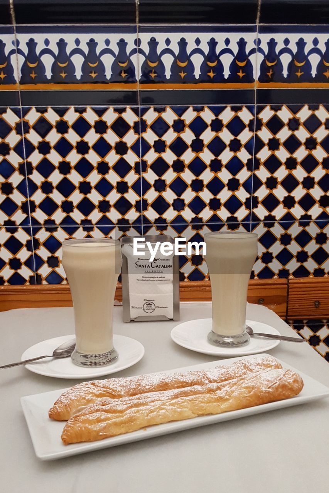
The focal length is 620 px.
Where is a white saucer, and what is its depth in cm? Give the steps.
Position in the image: (80, 372)
Edge pixels: (21, 359), (143, 354)
Apparent size = √((143 − 21)² + (359 − 354)²) = 122 px
Physical size ≈ 15.2 cm
Depth = focal length × physical size / apparent size = 620 × 15.2 / 122 = 77.2 cm
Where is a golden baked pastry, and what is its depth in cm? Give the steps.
Position in the image: (179, 404)
Edge pixels: (63, 430), (300, 379)
Apparent size = √((300 − 63)² + (430 − 379)²) = 242 px
Physical size ≈ 25.1 cm
Depth = focal length × physical size / apparent size = 620 × 25.1 / 242 = 64.3 cm
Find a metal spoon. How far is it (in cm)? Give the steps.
Position in the image: (274, 336)
Edge pixels: (246, 330), (305, 340)
Apparent size = √((305 − 246)² + (340 − 330)²) = 60 px
Physical size ≈ 8.1 cm
Depth = focal length × physical size / apparent size = 620 × 8.1 / 60 = 83.7 cm
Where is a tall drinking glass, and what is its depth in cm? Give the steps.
Position in the image: (93, 297)
Edge pixels: (91, 238), (95, 366)
Apparent size = √((95 − 91)² + (366 − 238)²) = 128 px
Physical size ≈ 16.3 cm
Depth = focal length × physical size / apparent size = 620 × 16.3 / 128 = 79.0 cm
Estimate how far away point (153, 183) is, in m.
1.079
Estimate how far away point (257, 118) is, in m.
1.071
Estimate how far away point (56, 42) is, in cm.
102.9
